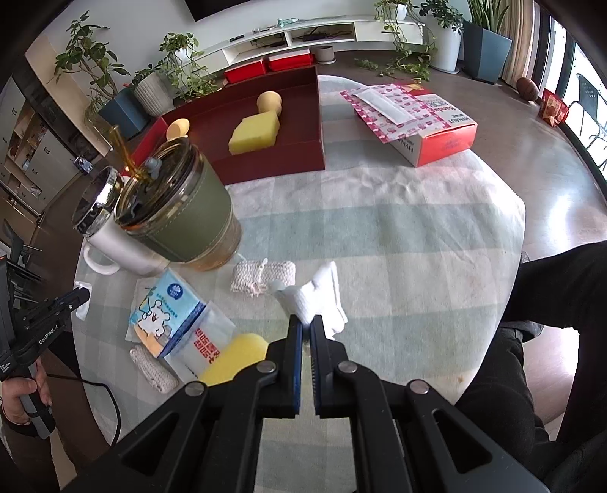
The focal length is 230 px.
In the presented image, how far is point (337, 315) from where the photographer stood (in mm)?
143

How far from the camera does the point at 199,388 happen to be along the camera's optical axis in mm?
63

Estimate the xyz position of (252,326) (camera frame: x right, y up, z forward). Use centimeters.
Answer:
(-4.4, -5.5, 19.2)

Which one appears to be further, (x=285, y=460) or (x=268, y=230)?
(x=268, y=230)

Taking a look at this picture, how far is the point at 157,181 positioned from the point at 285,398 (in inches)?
6.41

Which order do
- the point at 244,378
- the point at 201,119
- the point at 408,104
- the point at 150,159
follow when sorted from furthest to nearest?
1. the point at 201,119
2. the point at 408,104
3. the point at 150,159
4. the point at 244,378

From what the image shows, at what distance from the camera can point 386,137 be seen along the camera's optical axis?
19.1 centimetres

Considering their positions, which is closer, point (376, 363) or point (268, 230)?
point (376, 363)

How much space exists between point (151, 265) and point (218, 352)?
0.423 feet

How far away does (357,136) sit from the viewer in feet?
0.85

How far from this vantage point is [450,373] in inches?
5.62

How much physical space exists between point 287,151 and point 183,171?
4.78 inches

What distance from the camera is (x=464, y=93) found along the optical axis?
3.143ft

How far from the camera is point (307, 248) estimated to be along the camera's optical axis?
0.21m

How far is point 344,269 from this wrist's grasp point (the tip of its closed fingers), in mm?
81

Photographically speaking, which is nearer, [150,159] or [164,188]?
[164,188]

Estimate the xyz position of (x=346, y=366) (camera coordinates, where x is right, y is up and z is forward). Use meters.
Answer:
(0.015, -0.037, 0.077)

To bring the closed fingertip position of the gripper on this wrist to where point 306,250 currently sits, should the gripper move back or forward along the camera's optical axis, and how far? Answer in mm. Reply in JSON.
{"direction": "forward", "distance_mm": 81}

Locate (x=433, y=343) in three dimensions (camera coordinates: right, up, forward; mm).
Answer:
(102, -63, 156)

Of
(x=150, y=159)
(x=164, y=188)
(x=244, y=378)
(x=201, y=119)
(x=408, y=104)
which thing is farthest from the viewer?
(x=201, y=119)

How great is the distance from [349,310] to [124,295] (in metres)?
0.28

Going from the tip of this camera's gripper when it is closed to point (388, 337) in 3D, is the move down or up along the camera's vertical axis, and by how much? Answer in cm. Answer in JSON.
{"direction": "down", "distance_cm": 2.1}

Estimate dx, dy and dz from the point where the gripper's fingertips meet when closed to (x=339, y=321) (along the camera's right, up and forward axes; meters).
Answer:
(0.021, 0.000, 0.014)

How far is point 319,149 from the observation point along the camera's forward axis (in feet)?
0.71

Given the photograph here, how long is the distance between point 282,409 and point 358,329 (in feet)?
0.40

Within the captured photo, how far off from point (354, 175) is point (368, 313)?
0.14m

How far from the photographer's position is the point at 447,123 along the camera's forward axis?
0.18m
